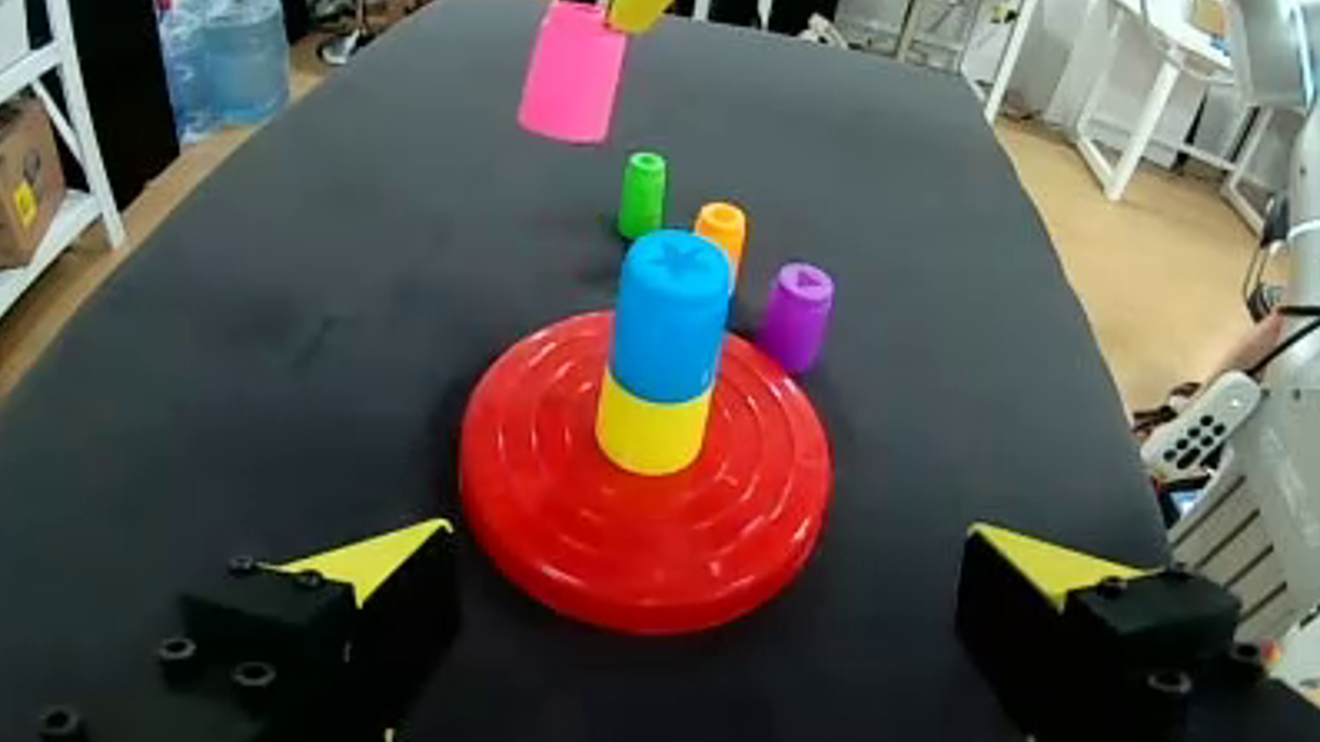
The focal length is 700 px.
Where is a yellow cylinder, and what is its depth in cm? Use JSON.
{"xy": [650, 437], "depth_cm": 27.9}
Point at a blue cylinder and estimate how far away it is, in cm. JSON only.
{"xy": [679, 281], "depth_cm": 24.1}
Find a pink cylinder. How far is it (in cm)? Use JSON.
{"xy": [576, 64], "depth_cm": 28.3}
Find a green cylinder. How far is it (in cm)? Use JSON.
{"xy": [643, 204], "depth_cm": 45.0}
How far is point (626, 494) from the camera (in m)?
0.282
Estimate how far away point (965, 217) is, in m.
0.576
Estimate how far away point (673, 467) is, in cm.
29.3
